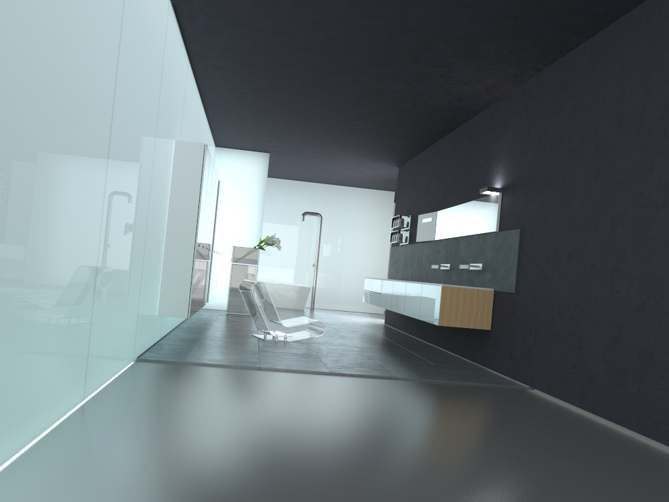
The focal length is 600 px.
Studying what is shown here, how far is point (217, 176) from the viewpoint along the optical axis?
395 inches

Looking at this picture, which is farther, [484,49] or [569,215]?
[484,49]

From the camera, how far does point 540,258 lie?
6.97 m

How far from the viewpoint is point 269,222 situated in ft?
59.1

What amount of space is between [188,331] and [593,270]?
5.94 metres

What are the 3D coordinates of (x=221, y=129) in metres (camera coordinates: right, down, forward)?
(-2.27, -2.46, 12.25)

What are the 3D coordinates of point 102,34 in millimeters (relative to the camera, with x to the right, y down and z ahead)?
(-1522, -1420, 3985)

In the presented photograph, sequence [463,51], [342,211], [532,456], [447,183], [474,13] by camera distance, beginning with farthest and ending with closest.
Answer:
1. [342,211]
2. [447,183]
3. [463,51]
4. [474,13]
5. [532,456]

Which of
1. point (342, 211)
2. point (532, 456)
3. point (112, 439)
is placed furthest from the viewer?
point (342, 211)

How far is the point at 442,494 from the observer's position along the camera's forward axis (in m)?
3.16

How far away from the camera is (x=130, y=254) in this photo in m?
5.55

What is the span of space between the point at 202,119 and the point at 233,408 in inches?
282

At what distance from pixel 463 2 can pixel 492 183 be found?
130 inches

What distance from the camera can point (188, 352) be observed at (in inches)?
280

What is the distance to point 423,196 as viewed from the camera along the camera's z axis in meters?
12.2

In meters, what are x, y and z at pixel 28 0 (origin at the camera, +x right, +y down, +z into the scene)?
(-1.38, -1.13, 2.75)

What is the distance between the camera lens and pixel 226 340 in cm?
862

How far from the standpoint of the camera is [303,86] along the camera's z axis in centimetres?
893

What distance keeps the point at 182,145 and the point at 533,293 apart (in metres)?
4.65

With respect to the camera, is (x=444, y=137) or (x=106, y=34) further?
(x=444, y=137)

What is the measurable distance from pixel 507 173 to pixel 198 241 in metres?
4.20

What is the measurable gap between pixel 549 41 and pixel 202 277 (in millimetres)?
5563
